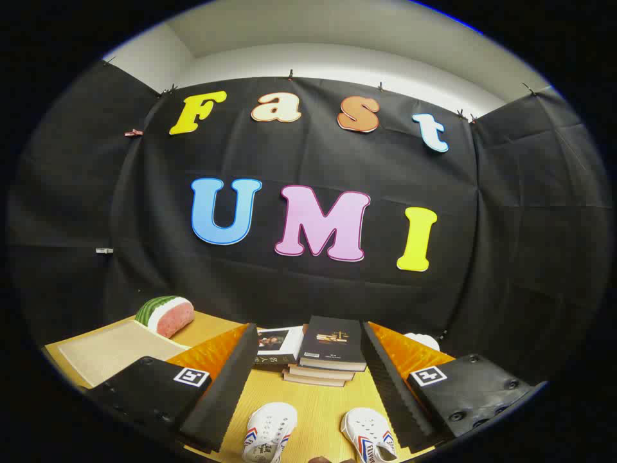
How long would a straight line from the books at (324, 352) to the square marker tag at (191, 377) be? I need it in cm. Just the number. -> 47.3
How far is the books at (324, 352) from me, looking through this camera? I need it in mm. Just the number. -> 436
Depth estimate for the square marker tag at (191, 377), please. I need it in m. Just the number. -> 0.057
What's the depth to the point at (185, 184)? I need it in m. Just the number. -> 0.881
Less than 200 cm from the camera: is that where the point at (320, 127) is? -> Yes
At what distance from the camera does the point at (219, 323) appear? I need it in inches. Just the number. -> 28.6
